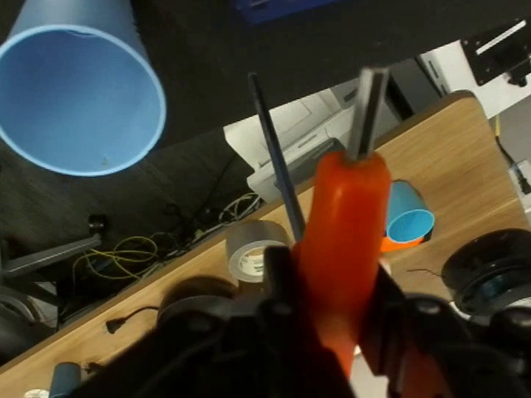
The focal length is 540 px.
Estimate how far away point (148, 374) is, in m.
0.10
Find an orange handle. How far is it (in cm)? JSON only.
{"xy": [338, 247], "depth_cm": 13.6}
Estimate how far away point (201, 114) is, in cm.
45.5
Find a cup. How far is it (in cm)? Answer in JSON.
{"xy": [410, 220], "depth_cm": 84.9}
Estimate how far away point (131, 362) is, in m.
0.11
